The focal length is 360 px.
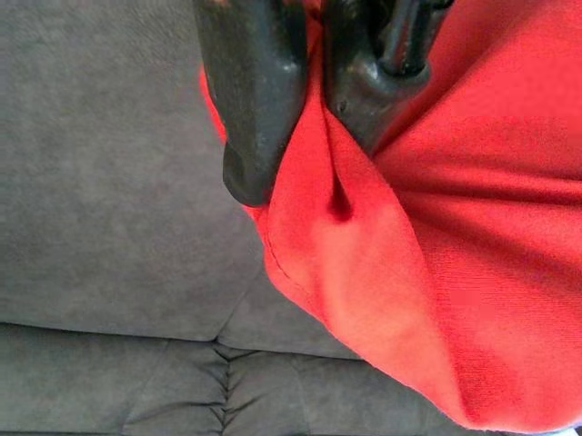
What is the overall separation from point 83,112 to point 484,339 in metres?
0.293

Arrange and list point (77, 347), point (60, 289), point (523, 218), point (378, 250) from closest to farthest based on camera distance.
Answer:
point (378, 250)
point (523, 218)
point (60, 289)
point (77, 347)

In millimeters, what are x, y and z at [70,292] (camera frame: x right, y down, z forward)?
(-239, 82, 381)

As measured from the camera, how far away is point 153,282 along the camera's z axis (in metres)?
0.395

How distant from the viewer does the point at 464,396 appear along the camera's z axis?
0.271ft

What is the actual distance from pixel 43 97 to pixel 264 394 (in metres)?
0.511

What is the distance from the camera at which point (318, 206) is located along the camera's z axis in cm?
6.2

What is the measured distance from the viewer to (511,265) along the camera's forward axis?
0.089 m

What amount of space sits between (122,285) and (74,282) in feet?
0.153

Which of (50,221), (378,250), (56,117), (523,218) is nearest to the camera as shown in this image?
(378,250)

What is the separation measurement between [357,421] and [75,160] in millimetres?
563

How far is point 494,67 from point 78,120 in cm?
28.1

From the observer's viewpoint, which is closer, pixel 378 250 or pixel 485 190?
pixel 378 250

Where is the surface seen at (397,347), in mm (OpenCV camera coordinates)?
(21, 26, 71)

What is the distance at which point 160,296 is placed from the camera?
1.357ft

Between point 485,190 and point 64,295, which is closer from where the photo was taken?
point 485,190

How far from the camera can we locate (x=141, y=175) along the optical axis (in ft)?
1.011

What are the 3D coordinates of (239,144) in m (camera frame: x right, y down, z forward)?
(-0.010, -0.013, 0.064)

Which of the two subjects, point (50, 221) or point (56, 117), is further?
point (50, 221)

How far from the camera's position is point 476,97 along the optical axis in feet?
0.302

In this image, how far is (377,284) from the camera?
2.59 inches

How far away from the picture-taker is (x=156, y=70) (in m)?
0.265

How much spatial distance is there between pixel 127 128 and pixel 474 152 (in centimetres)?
26.3
